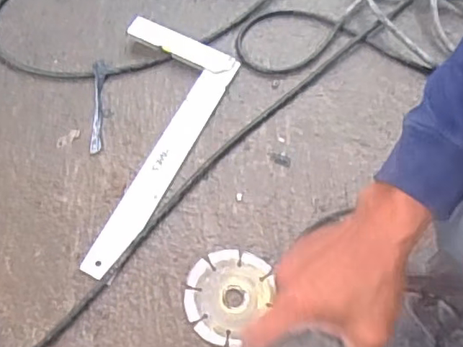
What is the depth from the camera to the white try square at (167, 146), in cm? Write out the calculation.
Edge pixels: (195, 39), (80, 269)
Actual size parallel to the image plane ≈ 33.3 cm
Size in the image = √((195 − 80)² + (269 − 39)²) = 257 px
Focal length ≈ 550 px
Distance = focal length × actual size ÷ size in the image = 550 × 33.3 ÷ 257 = 71.3 cm
